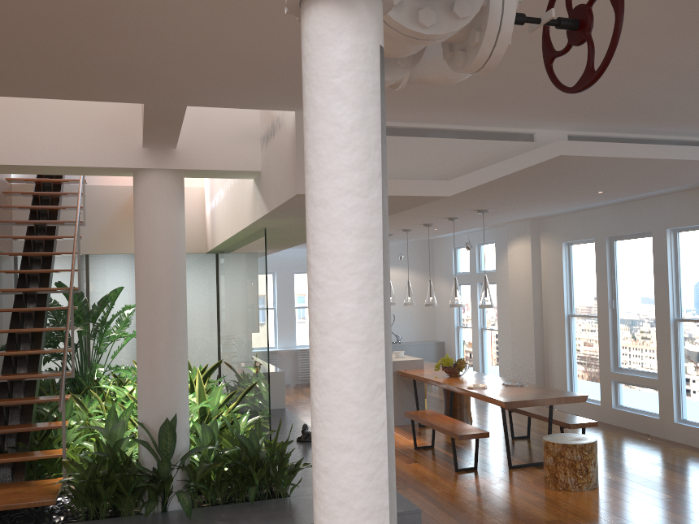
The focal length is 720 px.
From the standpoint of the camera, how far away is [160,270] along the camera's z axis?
471 cm

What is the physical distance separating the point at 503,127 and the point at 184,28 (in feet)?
7.53

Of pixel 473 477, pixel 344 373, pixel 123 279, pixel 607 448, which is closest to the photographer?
pixel 344 373

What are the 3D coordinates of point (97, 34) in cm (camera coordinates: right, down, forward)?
(-92, -83, 267)

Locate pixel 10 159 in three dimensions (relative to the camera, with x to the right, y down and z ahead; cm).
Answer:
(-207, -62, 448)

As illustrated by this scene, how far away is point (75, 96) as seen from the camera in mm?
3473

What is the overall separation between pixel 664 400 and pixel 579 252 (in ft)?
7.98

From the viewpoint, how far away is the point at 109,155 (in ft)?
15.2

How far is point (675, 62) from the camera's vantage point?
10.2 feet

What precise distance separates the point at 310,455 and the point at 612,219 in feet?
16.2

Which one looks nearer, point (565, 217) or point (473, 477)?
point (473, 477)

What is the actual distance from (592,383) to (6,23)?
27.5ft

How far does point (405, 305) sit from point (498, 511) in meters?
3.98

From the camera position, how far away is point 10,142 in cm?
449

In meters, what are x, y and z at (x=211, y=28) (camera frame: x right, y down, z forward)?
(-0.49, -0.84, 2.62)

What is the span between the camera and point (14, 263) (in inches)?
334

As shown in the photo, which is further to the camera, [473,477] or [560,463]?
[473,477]

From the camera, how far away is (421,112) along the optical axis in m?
3.92

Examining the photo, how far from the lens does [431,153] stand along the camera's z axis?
13.8 feet

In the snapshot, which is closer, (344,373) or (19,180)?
(344,373)

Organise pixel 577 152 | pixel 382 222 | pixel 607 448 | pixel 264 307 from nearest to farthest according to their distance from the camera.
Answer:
pixel 382 222 < pixel 577 152 < pixel 264 307 < pixel 607 448

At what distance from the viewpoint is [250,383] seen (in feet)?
21.5

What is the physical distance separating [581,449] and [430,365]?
3.90 m
